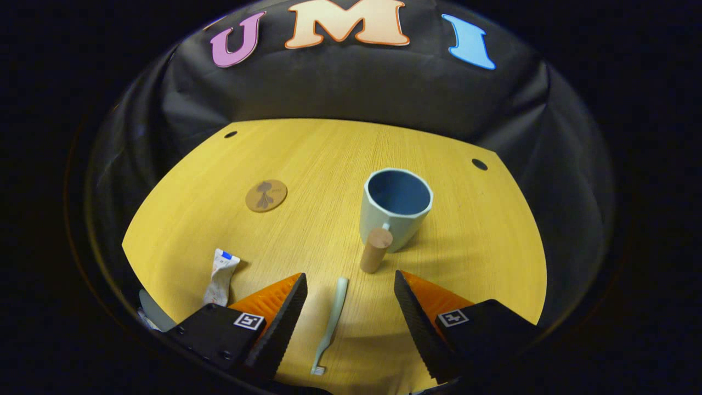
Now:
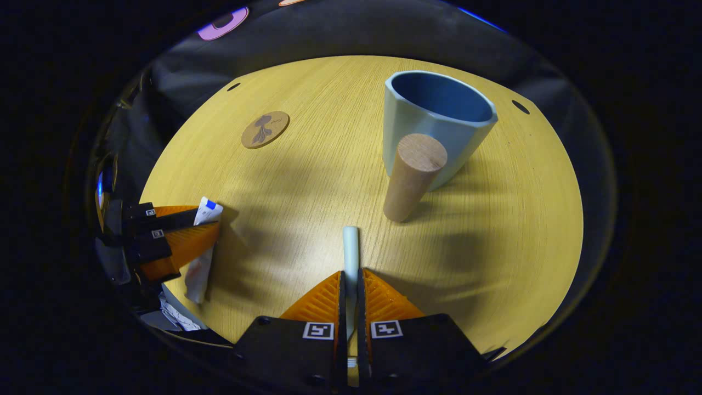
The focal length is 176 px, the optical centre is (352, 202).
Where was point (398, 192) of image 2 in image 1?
[368, 257]
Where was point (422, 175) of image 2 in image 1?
[379, 249]
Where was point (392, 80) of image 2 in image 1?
[369, 181]
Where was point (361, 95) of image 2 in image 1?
[344, 173]
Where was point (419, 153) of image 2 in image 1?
[377, 239]
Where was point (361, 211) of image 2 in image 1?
[344, 266]
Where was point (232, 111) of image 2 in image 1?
[233, 167]
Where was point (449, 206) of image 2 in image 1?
[405, 262]
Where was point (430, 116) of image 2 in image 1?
[386, 214]
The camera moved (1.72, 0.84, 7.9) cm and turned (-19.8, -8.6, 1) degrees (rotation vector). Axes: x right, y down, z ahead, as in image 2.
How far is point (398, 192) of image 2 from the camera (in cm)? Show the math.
In image 1: (368, 257)
Lens distortion: too large to triangulate
Depth by eye ≈ 8.9 cm
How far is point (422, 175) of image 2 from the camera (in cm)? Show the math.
In image 1: (379, 249)
Lens distortion: too large to triangulate
Depth by eye ≈ 6.5 cm
